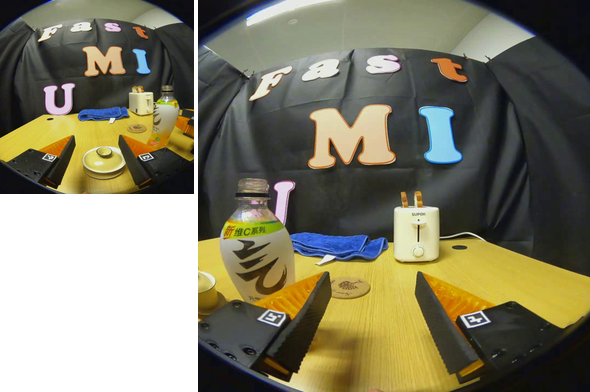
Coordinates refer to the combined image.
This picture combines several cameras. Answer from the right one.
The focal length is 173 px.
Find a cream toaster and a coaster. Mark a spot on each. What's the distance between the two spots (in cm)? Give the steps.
Cream toaster: pixel (415, 233), depth ≈ 35.0 cm
Coaster: pixel (351, 287), depth ≈ 26.6 cm
Offset in the image plane ≈ 15.6 cm
Depth offset = 35.0 − 26.6 = 8.4 cm
Total distance = √(offset in the image plane² + depth offset²) = √(15.6² + 8.4²) = 17.7 cm
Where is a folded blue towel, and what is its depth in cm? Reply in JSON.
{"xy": [339, 244], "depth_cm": 46.7}
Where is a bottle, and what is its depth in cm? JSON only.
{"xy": [257, 251], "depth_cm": 8.9}
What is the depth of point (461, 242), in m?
0.511
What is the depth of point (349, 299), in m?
0.227
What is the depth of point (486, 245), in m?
0.440
